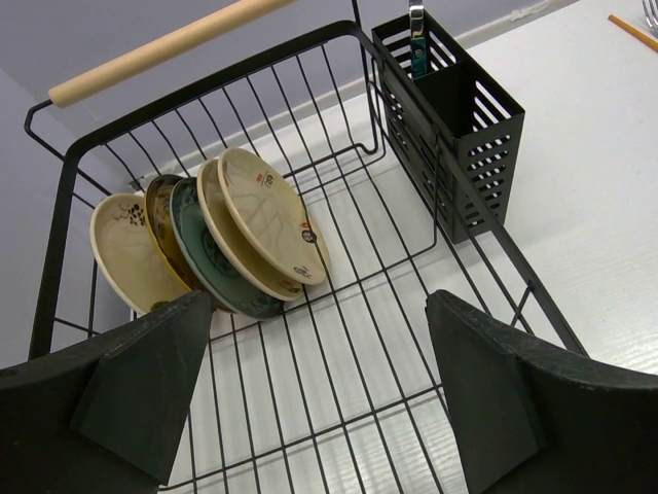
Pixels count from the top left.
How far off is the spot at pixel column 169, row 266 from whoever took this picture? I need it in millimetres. 313 mm.
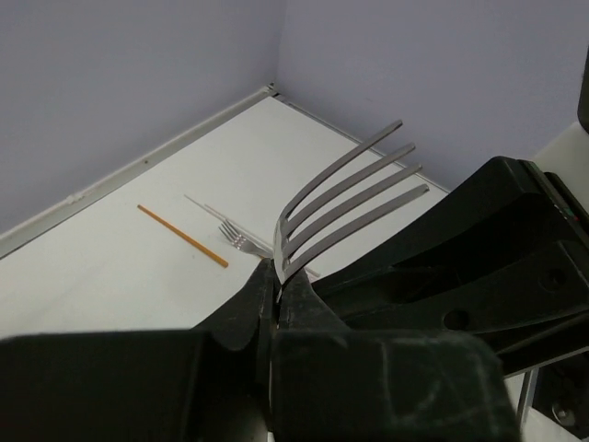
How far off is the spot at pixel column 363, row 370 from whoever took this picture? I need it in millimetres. 31 mm.
